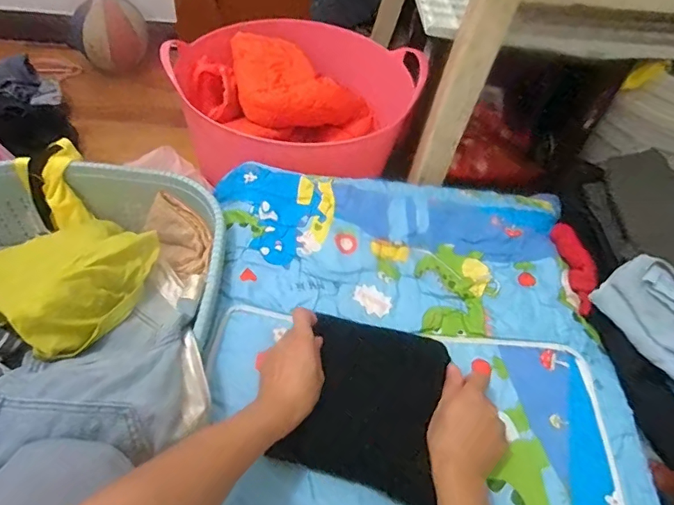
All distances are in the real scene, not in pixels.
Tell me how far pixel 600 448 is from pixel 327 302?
344mm

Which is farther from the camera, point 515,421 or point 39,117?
point 39,117

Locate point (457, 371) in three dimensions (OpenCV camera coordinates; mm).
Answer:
(133, 134, 556)

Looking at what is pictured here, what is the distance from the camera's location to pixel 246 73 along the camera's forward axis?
3.073 feet

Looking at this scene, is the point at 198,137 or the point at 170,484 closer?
the point at 170,484

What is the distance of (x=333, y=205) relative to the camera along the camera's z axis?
73.7cm

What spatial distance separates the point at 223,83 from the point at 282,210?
370mm

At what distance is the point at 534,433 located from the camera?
1.824 ft

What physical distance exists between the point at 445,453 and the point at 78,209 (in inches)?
23.32

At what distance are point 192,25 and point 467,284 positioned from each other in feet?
4.152

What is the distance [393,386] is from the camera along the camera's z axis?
21.67 inches

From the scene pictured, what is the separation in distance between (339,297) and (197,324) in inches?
7.44

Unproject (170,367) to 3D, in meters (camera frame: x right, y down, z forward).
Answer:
(-0.169, 0.117, 0.483)

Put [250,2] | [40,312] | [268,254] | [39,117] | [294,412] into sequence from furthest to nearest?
[250,2] > [39,117] > [268,254] > [40,312] > [294,412]

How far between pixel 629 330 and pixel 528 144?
55.7 centimetres

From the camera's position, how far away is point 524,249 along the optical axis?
2.360 feet

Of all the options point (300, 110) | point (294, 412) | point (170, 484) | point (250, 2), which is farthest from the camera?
point (250, 2)

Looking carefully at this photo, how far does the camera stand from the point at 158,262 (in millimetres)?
680

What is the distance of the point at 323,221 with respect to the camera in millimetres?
712

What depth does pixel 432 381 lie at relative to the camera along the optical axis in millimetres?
551

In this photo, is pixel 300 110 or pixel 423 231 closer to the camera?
pixel 423 231

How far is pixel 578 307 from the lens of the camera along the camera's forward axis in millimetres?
671

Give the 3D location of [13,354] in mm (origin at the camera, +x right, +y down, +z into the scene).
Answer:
(-369, 117, 531)
